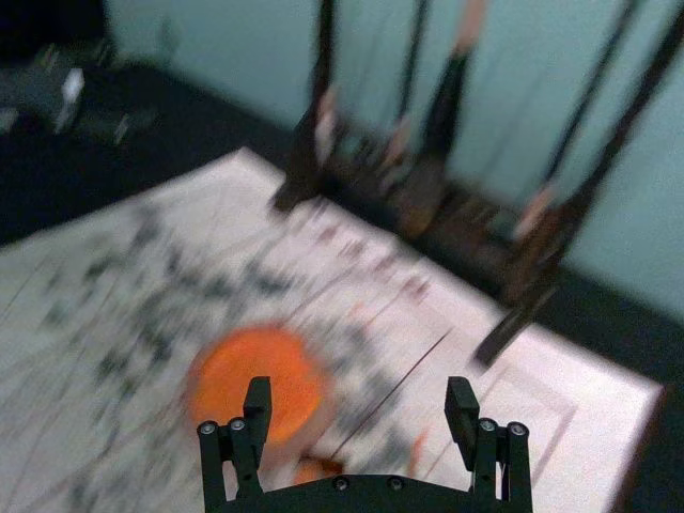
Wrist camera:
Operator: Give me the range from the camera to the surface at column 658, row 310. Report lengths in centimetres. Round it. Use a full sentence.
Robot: From where the picture was taken, the surface at column 658, row 310 is about 36 cm away.
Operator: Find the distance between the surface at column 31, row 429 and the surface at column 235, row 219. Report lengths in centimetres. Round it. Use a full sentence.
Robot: The Euclidean distance from the surface at column 31, row 429 to the surface at column 235, row 219 measures 24 cm.
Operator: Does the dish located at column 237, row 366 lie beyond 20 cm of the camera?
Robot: Yes.
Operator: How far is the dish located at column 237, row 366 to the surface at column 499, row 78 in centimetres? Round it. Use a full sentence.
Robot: In the real scene, the dish located at column 237, row 366 and the surface at column 499, row 78 are separated by 34 cm, point to point.
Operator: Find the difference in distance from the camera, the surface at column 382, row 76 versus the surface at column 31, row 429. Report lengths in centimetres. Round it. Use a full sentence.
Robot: Behind the surface at column 31, row 429, at a greater camera distance, sits the surface at column 382, row 76, by 21 cm.
